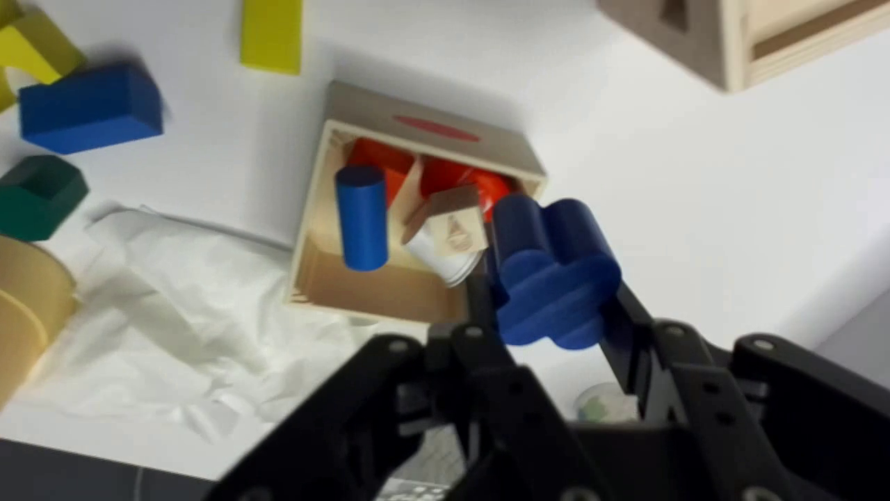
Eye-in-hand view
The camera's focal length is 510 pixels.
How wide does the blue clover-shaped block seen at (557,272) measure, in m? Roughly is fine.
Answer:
Approximately 0.04 m
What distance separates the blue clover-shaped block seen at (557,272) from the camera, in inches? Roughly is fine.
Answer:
Approximately 6 in
